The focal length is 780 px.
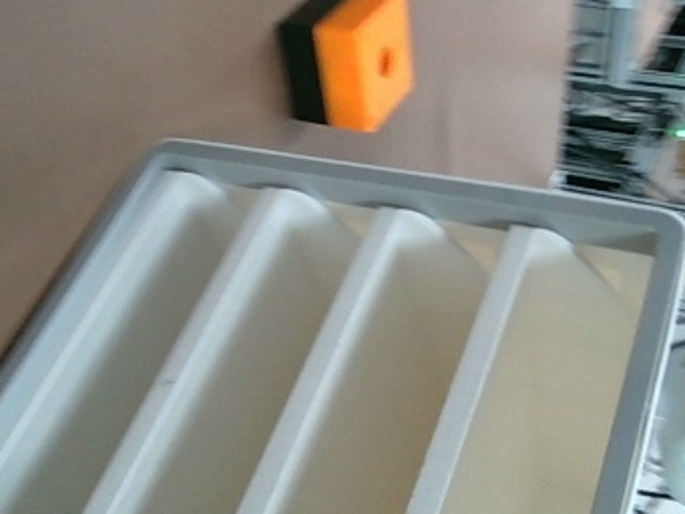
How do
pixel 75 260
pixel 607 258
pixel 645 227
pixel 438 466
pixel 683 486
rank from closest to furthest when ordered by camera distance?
pixel 438 466 → pixel 645 227 → pixel 607 258 → pixel 75 260 → pixel 683 486

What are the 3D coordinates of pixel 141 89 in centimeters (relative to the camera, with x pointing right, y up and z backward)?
(-11.0, 9.2, -43.0)

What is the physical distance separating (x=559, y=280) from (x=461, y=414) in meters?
0.098

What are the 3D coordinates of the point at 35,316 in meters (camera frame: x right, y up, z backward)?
(-0.156, -0.030, -0.396)

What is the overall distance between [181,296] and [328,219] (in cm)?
10.0

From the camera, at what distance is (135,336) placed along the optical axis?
1.396 feet

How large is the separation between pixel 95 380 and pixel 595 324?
260 millimetres

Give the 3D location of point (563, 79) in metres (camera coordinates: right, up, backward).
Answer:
(0.375, 0.301, -1.320)

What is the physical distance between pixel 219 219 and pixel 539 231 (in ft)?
0.606

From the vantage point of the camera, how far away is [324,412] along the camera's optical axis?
1.125 feet

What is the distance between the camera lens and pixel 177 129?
18.27 inches

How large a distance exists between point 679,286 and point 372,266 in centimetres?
13.5

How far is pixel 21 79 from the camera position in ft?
1.178

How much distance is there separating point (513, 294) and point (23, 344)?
23.9 cm

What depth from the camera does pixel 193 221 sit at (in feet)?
1.464

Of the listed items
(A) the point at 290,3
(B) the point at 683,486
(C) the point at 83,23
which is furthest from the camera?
(B) the point at 683,486

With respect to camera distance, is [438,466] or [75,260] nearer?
[438,466]

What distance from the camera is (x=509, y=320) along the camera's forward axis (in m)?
0.349

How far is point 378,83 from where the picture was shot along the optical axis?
545mm

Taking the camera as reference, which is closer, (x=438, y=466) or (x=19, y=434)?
(x=438, y=466)

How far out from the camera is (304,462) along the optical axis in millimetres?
331

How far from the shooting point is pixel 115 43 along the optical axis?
406 mm
